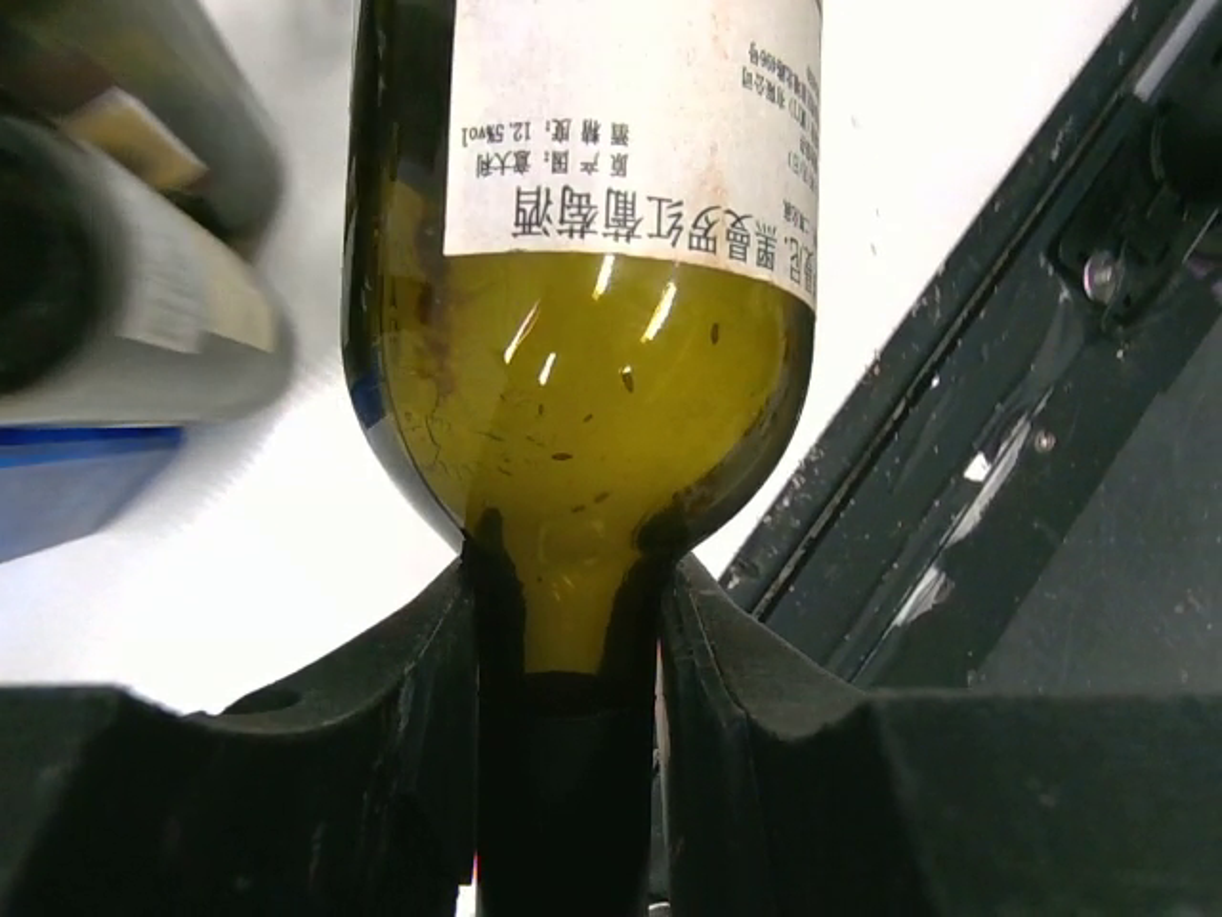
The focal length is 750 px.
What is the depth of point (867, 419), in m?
0.40
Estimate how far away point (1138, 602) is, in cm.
44.3
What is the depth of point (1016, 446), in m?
0.42
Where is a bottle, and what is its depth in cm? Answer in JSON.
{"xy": [579, 333], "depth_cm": 9.5}
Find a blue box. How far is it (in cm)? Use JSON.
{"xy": [65, 478], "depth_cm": 23.9}
